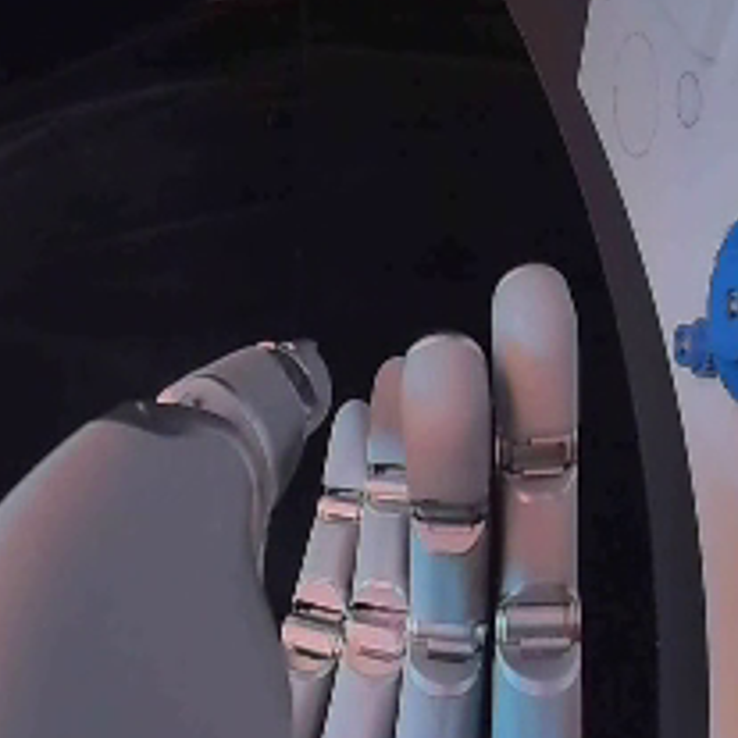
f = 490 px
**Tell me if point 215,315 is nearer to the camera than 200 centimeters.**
yes

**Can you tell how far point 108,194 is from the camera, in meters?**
Depth: 0.97 meters.

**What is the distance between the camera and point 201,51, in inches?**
The depth is 45 inches.

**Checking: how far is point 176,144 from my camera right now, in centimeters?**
The camera is 101 centimeters from point 176,144.

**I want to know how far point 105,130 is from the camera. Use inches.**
The camera is 42 inches from point 105,130.

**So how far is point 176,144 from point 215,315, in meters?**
About 0.41 meters apart.

